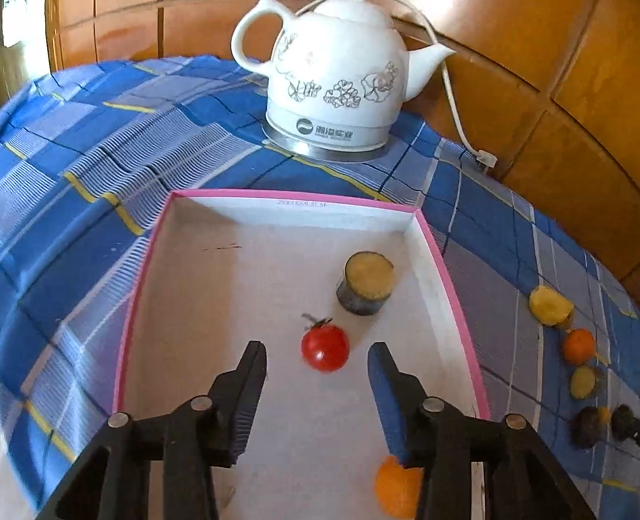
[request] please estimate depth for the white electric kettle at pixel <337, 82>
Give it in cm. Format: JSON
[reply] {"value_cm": 22.2}
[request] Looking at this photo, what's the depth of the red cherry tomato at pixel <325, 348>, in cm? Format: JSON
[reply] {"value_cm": 14.2}
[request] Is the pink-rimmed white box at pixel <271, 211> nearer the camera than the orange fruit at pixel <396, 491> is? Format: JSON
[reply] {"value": false}
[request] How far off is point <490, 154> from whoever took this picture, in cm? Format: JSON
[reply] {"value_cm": 36.3}
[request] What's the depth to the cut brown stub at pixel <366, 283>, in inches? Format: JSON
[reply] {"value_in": 6.6}
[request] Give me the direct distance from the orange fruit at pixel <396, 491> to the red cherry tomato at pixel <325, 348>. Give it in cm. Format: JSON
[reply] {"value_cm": 8.2}
